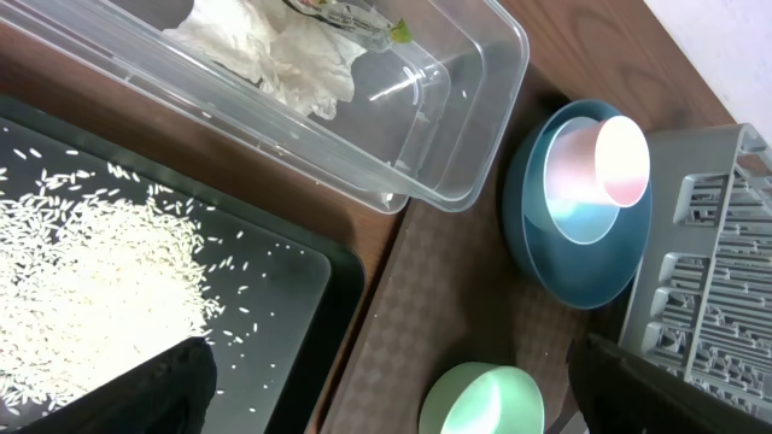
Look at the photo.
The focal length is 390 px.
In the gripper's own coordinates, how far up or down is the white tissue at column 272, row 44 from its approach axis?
up 2.5 inches
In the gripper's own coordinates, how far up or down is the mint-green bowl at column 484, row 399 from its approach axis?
down 9.8 inches
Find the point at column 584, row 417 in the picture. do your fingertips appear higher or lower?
higher
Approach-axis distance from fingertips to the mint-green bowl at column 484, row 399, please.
7.5 inches
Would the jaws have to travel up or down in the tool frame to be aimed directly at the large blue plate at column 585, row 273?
down
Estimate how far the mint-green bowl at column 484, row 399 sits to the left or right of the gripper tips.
right 3.6 inches
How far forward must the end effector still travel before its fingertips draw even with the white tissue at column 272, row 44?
7.5 inches
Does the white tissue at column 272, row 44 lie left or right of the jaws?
left
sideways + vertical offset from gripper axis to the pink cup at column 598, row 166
right 6.6 inches, down 1.1 inches
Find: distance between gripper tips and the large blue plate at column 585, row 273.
15.0 inches
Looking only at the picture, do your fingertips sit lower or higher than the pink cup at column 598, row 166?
lower
